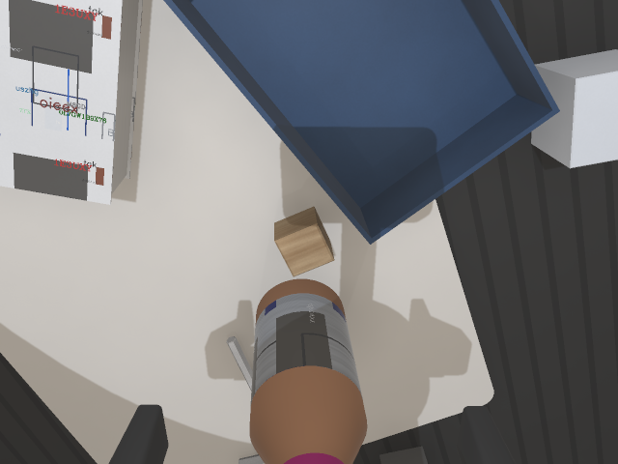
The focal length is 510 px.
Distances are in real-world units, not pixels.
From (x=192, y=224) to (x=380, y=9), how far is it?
141 mm

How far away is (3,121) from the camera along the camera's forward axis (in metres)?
0.208

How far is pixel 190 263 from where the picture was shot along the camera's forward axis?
281 millimetres

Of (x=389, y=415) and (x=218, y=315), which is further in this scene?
(x=389, y=415)

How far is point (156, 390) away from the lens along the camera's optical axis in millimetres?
319

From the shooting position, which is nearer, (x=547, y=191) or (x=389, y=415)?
(x=547, y=191)

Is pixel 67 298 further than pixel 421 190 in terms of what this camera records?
Yes

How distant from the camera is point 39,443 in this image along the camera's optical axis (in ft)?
1.103

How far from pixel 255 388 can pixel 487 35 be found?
190 millimetres

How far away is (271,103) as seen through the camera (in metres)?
0.235

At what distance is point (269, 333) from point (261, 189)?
73 mm

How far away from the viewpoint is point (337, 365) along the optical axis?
0.230 metres

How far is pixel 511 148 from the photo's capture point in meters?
0.264

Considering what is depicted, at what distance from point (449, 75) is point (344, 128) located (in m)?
0.055

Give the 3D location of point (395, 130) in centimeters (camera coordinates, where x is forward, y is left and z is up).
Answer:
(25.1, -4.3, 5.0)

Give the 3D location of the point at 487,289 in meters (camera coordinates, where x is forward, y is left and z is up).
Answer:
(0.303, -0.106, -0.034)

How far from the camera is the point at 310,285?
0.931 ft
